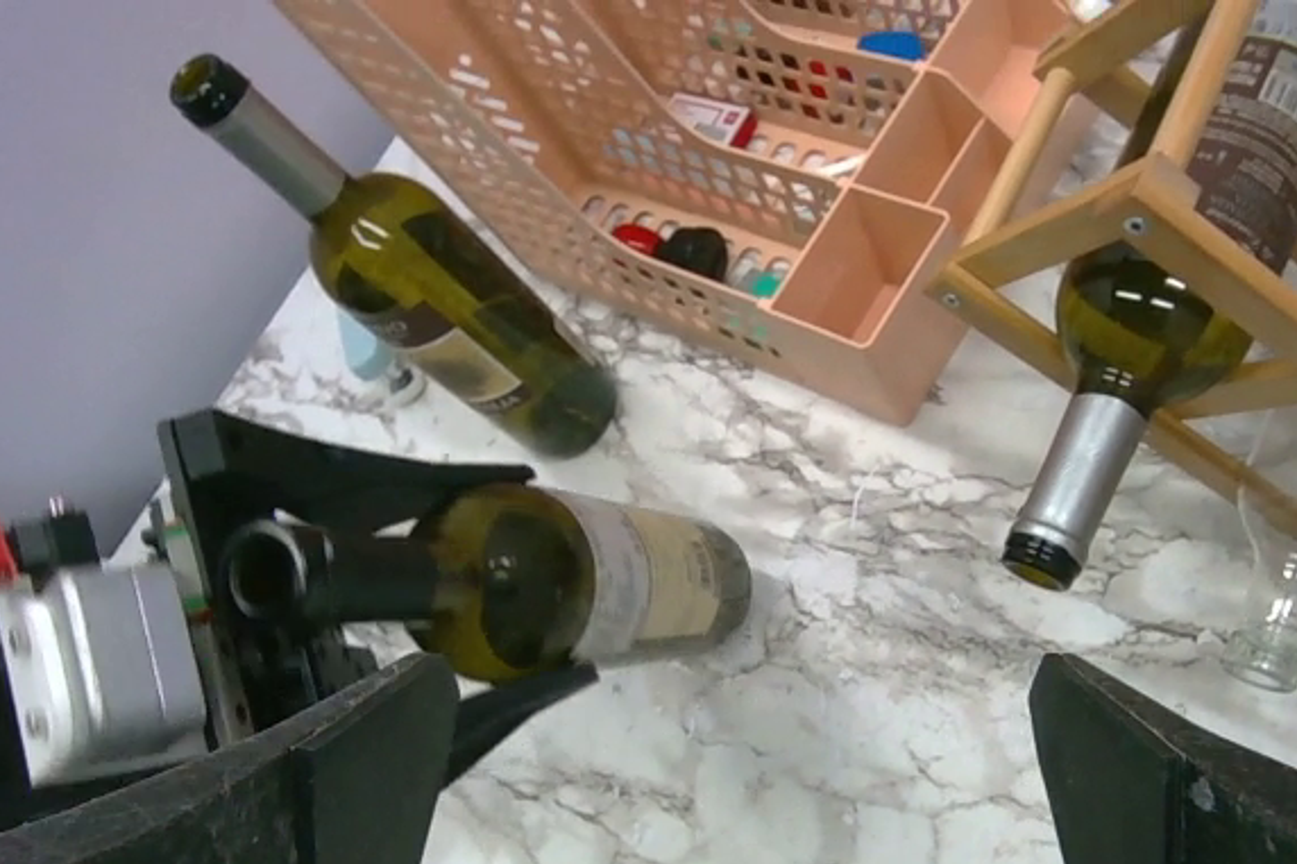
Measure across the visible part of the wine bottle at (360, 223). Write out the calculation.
Actual span ≈ 28.7 cm
Edges: (196, 59), (586, 448)
Span in the image = √((586 - 196)² + (448 - 59)²) = 551 px
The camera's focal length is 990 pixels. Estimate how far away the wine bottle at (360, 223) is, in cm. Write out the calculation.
Depth = focal length · actual span / span in the image = 990 · 28.7 / 551 = 51.6 cm
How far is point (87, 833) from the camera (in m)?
0.082
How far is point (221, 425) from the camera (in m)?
0.287
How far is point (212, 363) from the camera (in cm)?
80.4
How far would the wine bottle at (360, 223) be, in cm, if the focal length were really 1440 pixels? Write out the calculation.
Depth = focal length · actual span / span in the image = 1440 · 28.7 / 551 = 75.0 cm
